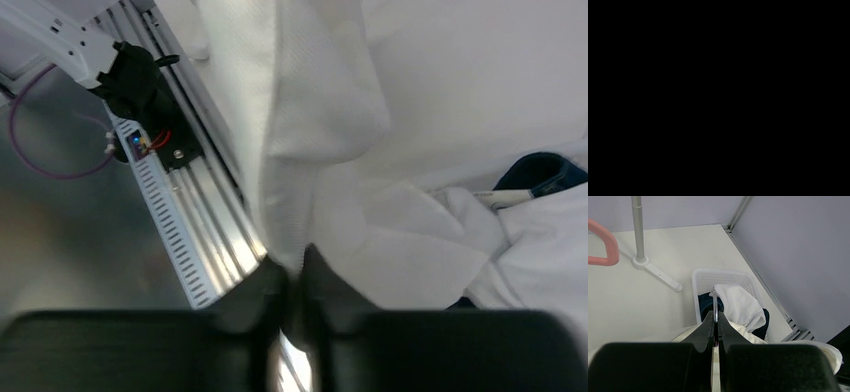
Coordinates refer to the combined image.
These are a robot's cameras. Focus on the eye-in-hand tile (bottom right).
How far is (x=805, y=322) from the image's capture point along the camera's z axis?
80.6 cm

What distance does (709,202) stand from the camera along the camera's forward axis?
744 millimetres

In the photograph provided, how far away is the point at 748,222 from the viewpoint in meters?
0.887

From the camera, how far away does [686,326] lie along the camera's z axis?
56.2 centimetres

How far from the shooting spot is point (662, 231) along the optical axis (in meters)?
0.725

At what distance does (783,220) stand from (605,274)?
76.3cm

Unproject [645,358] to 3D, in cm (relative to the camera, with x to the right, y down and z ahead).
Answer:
(-1.5, 1.3, 3.2)

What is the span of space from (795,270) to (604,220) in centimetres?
81.3

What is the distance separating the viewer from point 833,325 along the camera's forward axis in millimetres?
705

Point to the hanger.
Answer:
[715,303]

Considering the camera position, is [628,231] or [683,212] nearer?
[628,231]

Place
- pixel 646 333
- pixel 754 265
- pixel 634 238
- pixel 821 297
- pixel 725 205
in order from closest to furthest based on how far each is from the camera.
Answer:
1. pixel 646 333
2. pixel 634 238
3. pixel 821 297
4. pixel 725 205
5. pixel 754 265

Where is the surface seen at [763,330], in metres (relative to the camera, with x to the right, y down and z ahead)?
(0.155, 0.123, 0.564)

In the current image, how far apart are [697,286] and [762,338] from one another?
304mm

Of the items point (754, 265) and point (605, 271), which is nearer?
point (605, 271)

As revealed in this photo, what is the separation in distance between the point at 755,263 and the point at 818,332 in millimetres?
485

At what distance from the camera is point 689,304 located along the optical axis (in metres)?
0.607

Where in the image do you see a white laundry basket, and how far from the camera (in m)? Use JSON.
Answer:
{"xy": [723, 274], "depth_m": 0.619}

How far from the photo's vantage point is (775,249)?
0.810 metres
